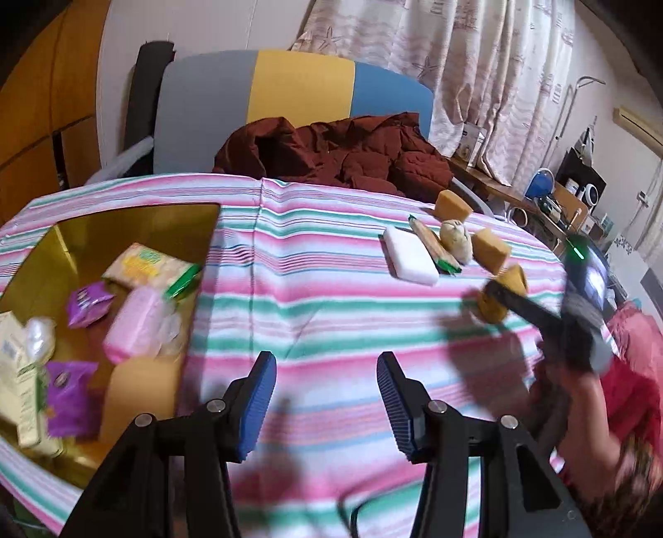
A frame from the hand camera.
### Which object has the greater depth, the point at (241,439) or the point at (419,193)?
The point at (419,193).

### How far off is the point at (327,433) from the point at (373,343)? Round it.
0.09 meters.

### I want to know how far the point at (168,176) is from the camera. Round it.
0.38 meters.

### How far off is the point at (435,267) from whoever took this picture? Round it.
0.33 meters.

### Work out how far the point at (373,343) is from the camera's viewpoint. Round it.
0.22 meters.

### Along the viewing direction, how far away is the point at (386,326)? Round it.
0.24 meters.

